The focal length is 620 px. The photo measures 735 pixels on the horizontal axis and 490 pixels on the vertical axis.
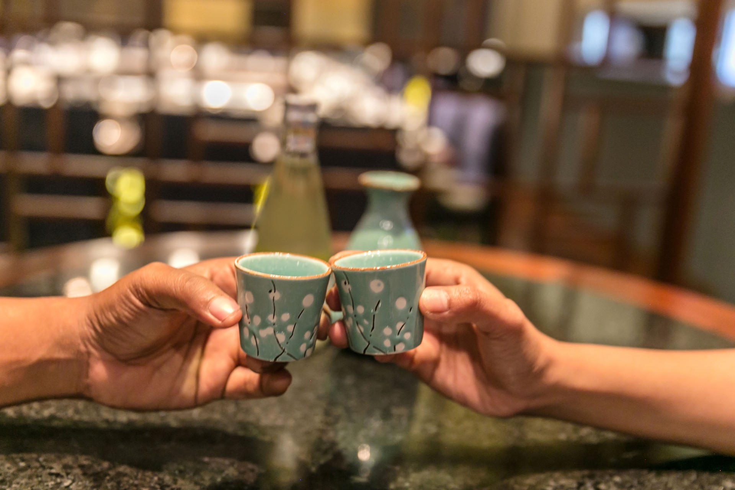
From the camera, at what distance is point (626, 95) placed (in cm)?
430

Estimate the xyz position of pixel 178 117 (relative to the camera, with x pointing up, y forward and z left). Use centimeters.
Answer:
(56, 271, 83)

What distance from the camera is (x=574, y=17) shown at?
274cm

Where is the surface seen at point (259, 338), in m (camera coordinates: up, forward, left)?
(-0.08, 0.53, 0.09)

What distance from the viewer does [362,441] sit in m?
0.63

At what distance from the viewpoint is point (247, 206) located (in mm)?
2791

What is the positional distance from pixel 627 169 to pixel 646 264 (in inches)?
35.5

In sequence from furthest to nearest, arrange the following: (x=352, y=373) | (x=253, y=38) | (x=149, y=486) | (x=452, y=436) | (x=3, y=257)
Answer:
(x=253, y=38) > (x=3, y=257) > (x=352, y=373) > (x=452, y=436) > (x=149, y=486)

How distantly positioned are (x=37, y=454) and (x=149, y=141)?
89.0 inches

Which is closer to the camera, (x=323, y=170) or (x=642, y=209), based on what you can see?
(x=323, y=170)

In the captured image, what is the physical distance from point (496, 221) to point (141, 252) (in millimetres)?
2125

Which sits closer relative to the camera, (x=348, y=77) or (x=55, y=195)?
(x=55, y=195)

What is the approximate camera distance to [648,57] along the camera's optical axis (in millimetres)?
2648

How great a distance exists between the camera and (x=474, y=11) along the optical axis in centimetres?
269

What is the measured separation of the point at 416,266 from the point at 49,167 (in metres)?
2.49

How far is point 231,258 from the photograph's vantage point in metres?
0.70

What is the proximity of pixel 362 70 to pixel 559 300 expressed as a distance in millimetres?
2560

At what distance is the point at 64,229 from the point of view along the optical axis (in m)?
2.71

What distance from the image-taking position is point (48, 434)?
595 millimetres

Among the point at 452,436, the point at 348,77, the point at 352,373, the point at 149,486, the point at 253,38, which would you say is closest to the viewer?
the point at 149,486

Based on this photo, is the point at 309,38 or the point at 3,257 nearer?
the point at 3,257

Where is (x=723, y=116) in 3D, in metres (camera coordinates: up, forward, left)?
(0.69, 3.33, -1.91)

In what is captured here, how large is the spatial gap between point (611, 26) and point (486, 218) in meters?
1.06
